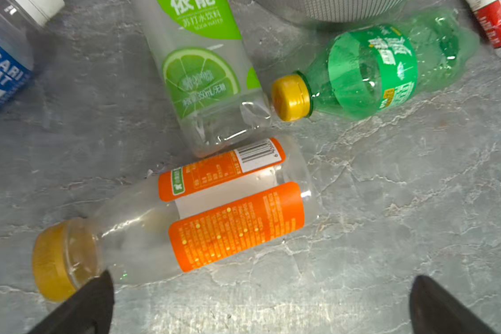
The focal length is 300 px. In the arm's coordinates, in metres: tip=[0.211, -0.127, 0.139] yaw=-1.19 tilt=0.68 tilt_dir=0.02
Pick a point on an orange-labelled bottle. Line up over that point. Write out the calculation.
Orange-labelled bottle: pixel (190, 214)
Going straight down, the gripper lands at: (216, 246)
Error right in the picture: about -0.014 m
Error up in the picture: about 0.016 m
Picture right, in the arm's axes = (cos(yaw), sin(yaw)) = (cos(-1.19), sin(-1.19)) = (0.372, -0.928)
Picture up, in the arm's axes = (-sin(yaw), cos(yaw)) = (0.928, 0.372)
Move = error right * picture right + error up * picture up = -0.014 * (0.372, -0.928) + 0.016 * (0.928, 0.372) = (0.010, 0.019) m
Goal = tip + move = (0.211, -0.127) + (0.010, 0.019) = (0.221, -0.108) m
Length of the move = sqrt(0.010^2 + 0.019^2) = 0.021 m
Lined up to begin with (within 0.02 m)? 0.021 >= 0.02, so no
